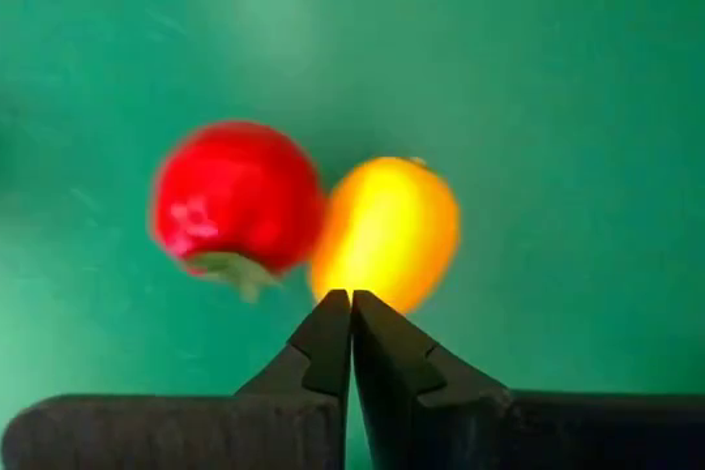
Does the red green-topped fruit at (236,197) span more than 5 inches in width?

No

Which side of the image should the red green-topped fruit at (236,197) move toward to become horizontally centred?

right

Against the orange-yellow fruit at (388,235), is the red green-topped fruit at (236,197) positioned right or left in this shot?

left

